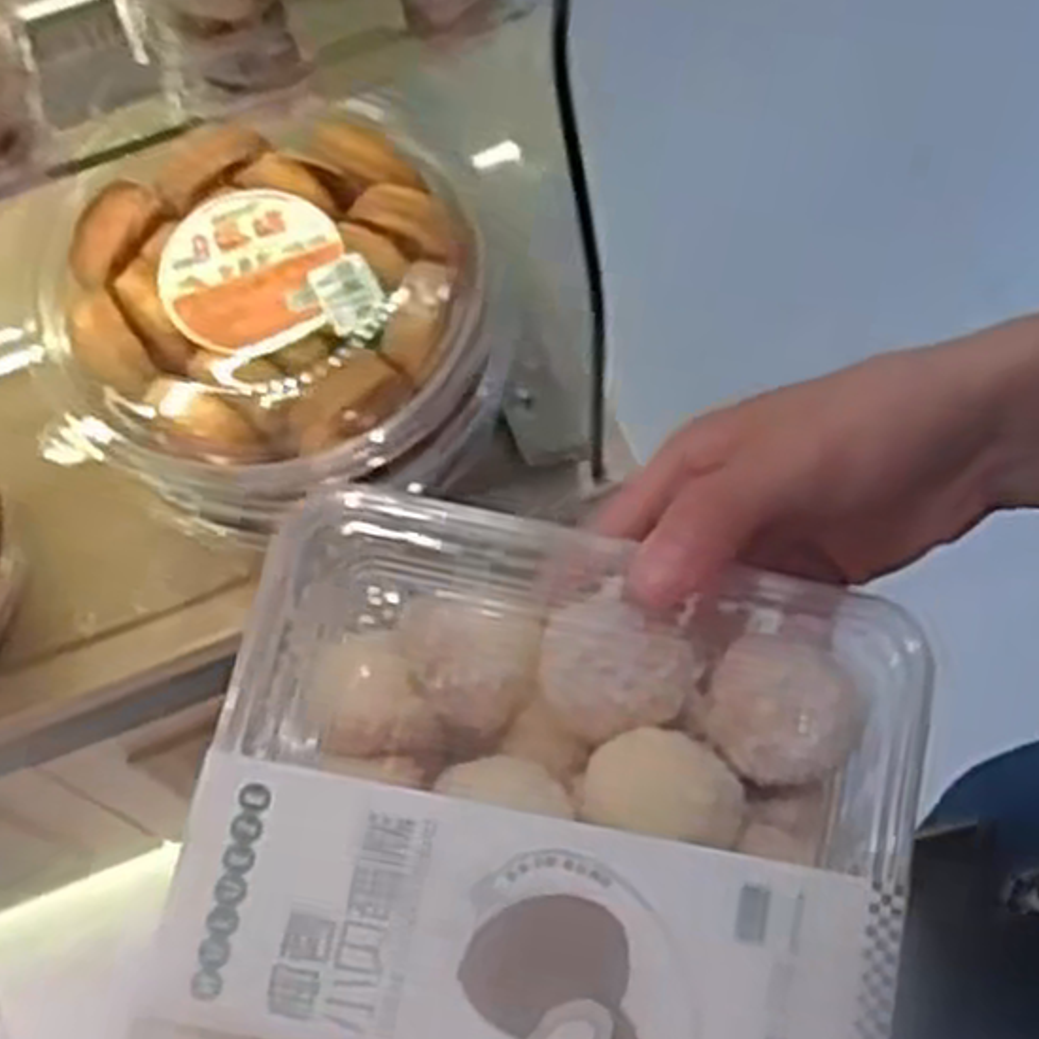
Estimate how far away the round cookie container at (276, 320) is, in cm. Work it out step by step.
Endpoints: (45, 340), (510, 340)
True span ≈ 25.7 cm
Span in the image = 510 - 45 = 465 px
Focal length ≈ 1470 px
Distance from the camera = focal length * true span / span in the image = 1470 * 25.7 / 465 = 81.2 cm
